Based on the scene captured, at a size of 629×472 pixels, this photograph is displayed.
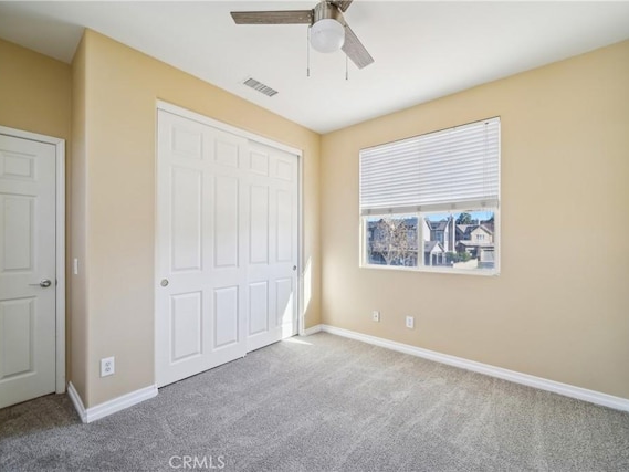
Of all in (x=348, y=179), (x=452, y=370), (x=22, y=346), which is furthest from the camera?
(x=348, y=179)

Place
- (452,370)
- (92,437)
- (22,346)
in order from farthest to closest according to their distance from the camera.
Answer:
(452,370) → (22,346) → (92,437)

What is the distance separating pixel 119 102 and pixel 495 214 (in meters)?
3.33

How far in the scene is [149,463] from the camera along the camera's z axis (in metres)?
1.71

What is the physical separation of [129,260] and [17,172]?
1093mm

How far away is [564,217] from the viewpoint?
2522 mm

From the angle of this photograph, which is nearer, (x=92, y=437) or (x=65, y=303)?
(x=92, y=437)

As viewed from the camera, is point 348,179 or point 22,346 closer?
point 22,346

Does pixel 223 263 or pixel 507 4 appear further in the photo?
pixel 223 263

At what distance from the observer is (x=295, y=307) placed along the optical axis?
13.1 feet

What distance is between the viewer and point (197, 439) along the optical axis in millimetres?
1926

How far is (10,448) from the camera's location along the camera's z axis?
1802 mm

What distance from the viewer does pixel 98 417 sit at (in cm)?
211

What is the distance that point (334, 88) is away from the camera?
2.99 meters

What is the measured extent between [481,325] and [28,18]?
14.2 feet

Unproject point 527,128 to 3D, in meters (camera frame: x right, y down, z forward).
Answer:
(1.85, -0.93, 2.69)

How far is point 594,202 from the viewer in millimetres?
2407

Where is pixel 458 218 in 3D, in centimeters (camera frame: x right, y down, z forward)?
(145, -18, 311)

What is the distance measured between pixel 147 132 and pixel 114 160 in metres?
0.37

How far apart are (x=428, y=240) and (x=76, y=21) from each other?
3.49 metres

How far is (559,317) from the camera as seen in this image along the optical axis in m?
2.54

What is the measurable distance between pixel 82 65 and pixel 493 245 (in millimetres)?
3719

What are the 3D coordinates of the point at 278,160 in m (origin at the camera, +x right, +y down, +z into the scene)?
(-0.45, -0.92, 3.70)
